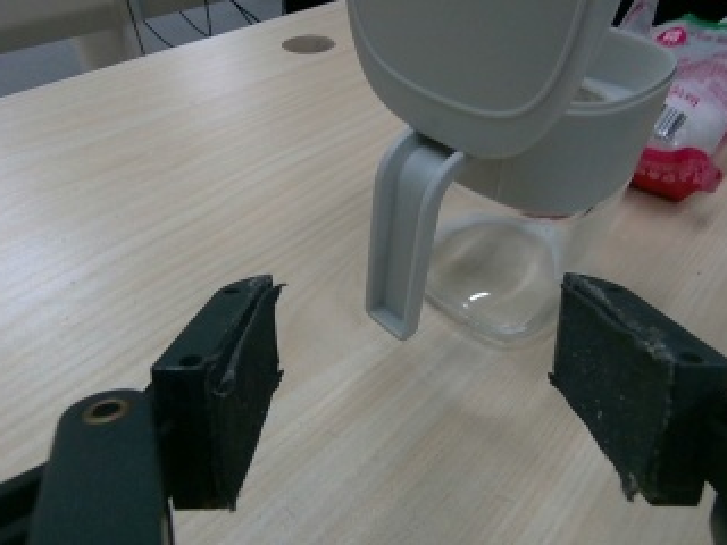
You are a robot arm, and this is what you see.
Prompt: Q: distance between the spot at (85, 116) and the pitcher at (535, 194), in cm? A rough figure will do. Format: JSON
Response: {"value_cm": 33}

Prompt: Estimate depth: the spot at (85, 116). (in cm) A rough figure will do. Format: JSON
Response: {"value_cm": 35}

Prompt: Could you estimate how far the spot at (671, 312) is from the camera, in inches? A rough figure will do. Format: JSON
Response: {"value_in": 8}

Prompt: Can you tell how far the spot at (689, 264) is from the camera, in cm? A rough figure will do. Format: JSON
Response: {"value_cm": 24}

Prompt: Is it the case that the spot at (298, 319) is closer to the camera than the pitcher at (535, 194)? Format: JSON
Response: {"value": false}

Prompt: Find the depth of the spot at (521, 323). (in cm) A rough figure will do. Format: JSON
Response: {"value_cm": 21}

